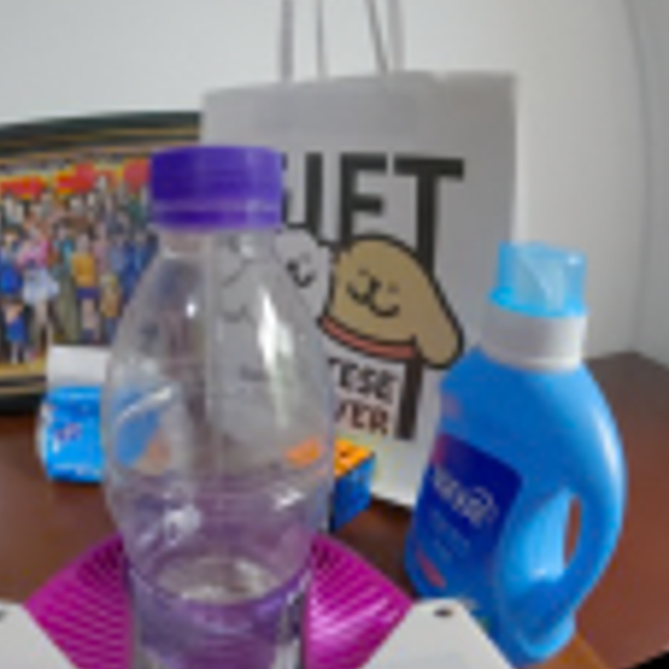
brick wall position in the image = No brick wall in this image
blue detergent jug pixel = (525, 472)
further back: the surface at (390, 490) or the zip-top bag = Not in view
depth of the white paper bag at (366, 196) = 15.0 inches
